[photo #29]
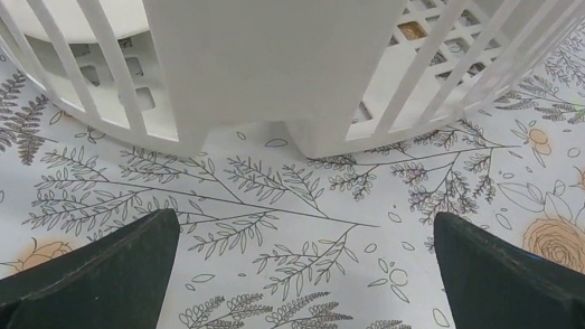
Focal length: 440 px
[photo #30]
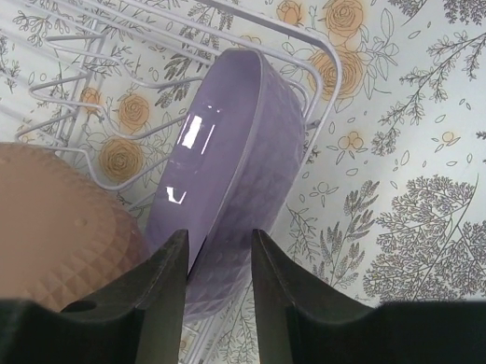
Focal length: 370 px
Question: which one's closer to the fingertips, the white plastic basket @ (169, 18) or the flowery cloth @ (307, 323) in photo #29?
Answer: The flowery cloth.

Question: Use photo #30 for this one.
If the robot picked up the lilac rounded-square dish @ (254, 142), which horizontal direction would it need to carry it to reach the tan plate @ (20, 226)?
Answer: Left.

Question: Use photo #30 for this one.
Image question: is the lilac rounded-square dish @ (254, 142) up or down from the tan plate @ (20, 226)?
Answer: Up.

